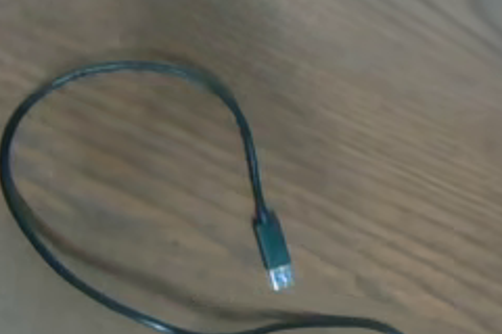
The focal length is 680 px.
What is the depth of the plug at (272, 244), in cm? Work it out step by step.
Actual size ≈ 4.7 cm
Edges: (263, 209), (284, 288)
Apparent size = √((284 - 263)² + (288 - 209)²) = 82 px
Depth = focal length · actual size / apparent size = 680 · 4.7 / 82 = 39.0 cm
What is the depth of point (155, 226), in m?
0.37
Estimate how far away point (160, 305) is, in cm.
36.1
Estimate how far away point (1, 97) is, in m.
0.35
